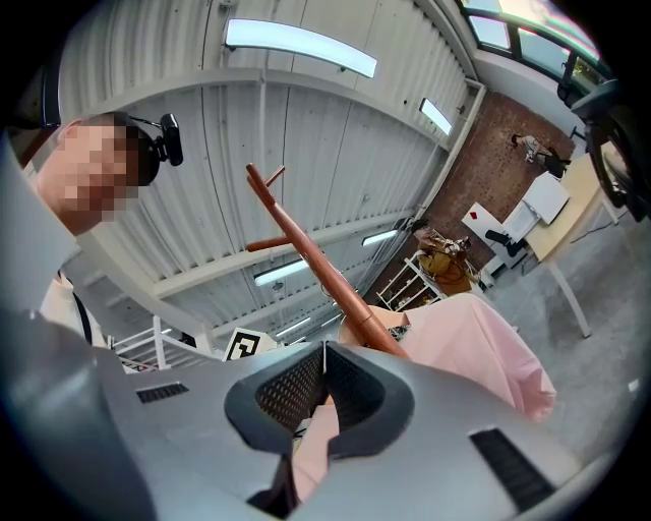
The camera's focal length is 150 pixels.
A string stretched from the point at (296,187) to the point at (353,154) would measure 0.9 m.
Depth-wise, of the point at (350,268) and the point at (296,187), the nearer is the point at (296,187).
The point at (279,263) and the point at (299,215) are 1.0 m apart.
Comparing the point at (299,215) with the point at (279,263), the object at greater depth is the point at (279,263).
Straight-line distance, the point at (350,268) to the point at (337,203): 2.6 m.
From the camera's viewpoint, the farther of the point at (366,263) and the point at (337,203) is the point at (366,263).
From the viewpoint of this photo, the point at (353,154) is 1.8 m away.
